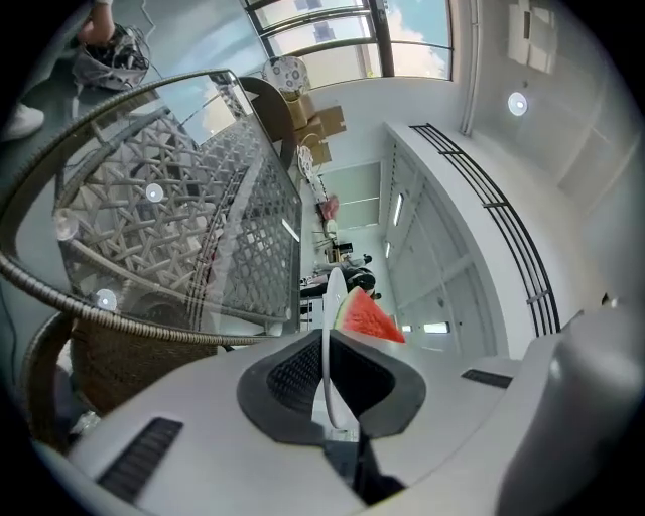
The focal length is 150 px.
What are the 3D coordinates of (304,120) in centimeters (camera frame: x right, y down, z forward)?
(-33.9, -247.0, 220.2)

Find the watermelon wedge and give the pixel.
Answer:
(367,316)

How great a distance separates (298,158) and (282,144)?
74.8cm

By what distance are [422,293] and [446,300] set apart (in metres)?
1.107

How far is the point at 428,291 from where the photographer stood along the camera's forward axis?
2813 mm

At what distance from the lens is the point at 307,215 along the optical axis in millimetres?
3731

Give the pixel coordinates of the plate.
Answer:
[328,302]

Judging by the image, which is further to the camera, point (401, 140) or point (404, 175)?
point (404, 175)

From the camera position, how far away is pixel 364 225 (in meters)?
6.141

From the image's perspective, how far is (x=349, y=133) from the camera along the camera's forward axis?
119.74 inches

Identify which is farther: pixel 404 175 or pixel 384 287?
pixel 384 287

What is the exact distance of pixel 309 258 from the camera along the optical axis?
11.116 ft

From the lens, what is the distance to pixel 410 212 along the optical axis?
3.286 meters

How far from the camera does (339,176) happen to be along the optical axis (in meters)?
4.159

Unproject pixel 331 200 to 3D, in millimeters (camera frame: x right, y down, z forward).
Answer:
(236, -1784, 4633)

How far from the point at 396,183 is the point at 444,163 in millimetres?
2096

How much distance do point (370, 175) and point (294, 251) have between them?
457.0 centimetres

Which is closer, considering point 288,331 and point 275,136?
point 288,331

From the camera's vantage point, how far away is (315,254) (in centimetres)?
390.2
